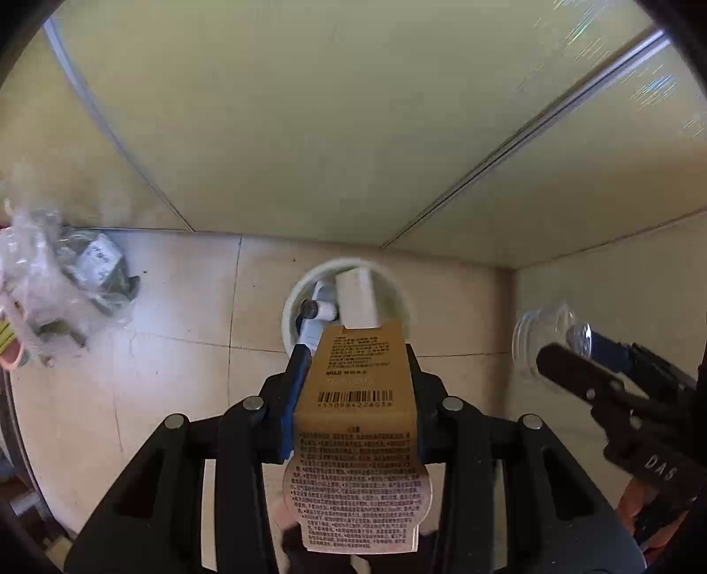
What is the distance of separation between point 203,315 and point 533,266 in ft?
2.156

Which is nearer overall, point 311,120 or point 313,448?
point 313,448

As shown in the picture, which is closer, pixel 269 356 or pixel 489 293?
pixel 269 356

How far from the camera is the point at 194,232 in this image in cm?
43.3

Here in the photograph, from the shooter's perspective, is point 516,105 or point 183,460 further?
point 516,105

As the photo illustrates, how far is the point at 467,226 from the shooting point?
366 millimetres

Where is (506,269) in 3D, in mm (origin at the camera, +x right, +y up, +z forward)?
(360, 37, 573)

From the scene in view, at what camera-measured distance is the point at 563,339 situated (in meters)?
0.388

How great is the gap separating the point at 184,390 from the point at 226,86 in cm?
47.6

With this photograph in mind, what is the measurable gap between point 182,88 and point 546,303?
0.630 metres

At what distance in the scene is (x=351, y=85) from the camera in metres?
0.150

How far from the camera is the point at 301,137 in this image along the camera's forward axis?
0.212 meters

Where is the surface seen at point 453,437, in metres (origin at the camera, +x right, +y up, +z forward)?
(0.028, -0.043, 0.065)

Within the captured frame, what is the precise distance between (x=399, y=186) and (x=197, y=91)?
0.228 metres

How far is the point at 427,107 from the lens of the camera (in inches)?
6.50

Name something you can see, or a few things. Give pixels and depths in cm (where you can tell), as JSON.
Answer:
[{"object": "round white bin", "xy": [292, 305]}, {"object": "white box", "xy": [358, 296]}, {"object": "brown cardboard packet", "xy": [358, 398], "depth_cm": 8.2}]

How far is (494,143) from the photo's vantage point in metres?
0.191

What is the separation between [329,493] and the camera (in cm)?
6.7
